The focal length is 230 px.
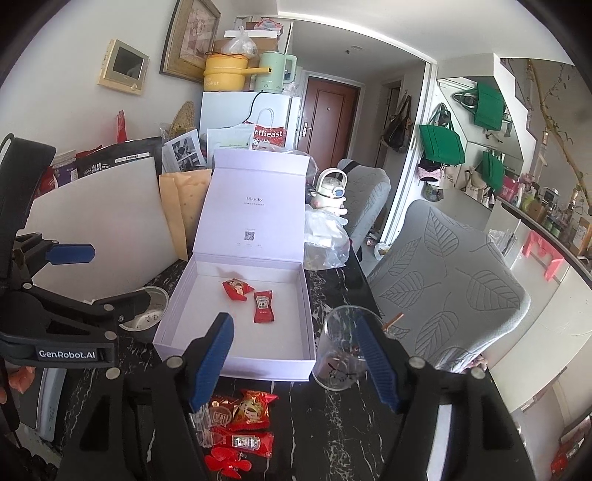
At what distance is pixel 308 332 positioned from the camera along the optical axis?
1.083 feet

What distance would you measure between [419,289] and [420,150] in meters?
1.718

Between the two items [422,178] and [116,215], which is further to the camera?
[422,178]

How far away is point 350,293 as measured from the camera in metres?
0.488

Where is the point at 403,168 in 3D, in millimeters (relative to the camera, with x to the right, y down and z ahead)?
(993, -792, 1787)

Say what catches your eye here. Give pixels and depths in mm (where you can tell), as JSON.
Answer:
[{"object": "open lilac box", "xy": [307, 318], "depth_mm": 353}, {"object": "clear glass", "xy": [344, 348]}, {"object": "ketchup sachet", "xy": [263, 306], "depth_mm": 400}, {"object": "snack packet", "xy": [237, 289], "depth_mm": 399}, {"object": "grey leaf-patterned chair", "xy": [444, 274], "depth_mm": 451}, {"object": "steel bowl", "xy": [148, 315]}]

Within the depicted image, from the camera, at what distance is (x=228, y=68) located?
0.783 meters

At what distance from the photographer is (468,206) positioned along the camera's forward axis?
5.593ft

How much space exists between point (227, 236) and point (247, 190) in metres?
0.120

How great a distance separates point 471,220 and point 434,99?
118.0 cm

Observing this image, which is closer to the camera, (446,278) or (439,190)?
(446,278)

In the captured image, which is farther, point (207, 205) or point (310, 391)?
point (207, 205)

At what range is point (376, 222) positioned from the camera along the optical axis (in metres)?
2.333

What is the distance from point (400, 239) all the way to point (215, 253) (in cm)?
49.2

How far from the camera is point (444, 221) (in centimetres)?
50.8

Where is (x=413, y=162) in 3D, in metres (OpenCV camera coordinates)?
(1.058, -0.838, 1.707)

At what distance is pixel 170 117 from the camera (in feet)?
2.517

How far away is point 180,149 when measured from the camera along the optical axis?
645 millimetres
